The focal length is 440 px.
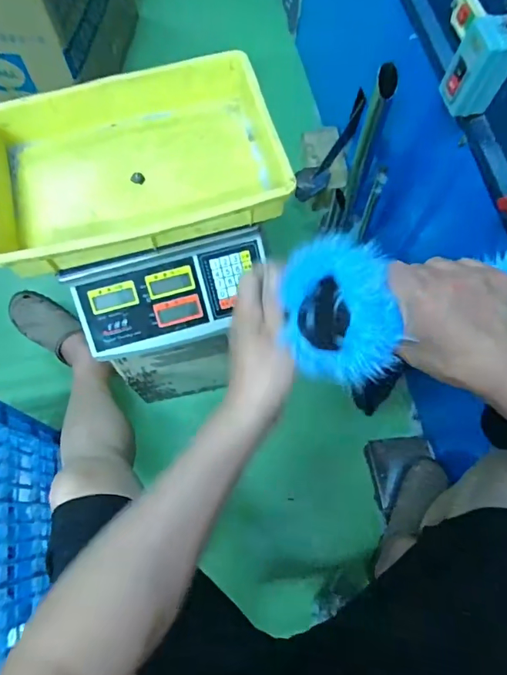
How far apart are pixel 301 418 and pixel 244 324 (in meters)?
0.666

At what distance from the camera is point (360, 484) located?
0.978m

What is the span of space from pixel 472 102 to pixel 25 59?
3.275 feet

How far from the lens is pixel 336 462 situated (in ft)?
3.251

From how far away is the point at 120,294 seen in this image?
587 mm

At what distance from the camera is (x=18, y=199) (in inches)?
23.04

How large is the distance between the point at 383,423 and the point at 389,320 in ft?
2.271

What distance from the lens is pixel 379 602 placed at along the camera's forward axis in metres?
0.495

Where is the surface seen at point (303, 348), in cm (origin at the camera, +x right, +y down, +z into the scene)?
(4.1, 1.0, 36.9)

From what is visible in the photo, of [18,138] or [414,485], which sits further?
[414,485]

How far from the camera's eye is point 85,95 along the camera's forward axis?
62.4cm

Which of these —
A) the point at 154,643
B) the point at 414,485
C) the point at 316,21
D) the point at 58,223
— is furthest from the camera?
the point at 316,21

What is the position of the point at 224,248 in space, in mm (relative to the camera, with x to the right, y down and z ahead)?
(-39, -118, 595)

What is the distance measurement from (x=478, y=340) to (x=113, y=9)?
1.397 meters

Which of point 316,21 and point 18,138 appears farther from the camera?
point 316,21

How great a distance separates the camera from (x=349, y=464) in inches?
39.03

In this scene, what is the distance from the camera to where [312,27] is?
49.53 inches

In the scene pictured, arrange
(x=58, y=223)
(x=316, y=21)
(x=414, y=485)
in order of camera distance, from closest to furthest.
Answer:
(x=58, y=223), (x=414, y=485), (x=316, y=21)

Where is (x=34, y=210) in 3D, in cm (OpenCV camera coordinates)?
(-29.1, -16.8, 58.2)

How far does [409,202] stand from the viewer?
1002 millimetres

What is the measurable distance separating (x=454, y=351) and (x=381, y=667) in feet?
1.174

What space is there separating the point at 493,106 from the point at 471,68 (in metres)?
0.072

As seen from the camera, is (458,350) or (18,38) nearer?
(458,350)
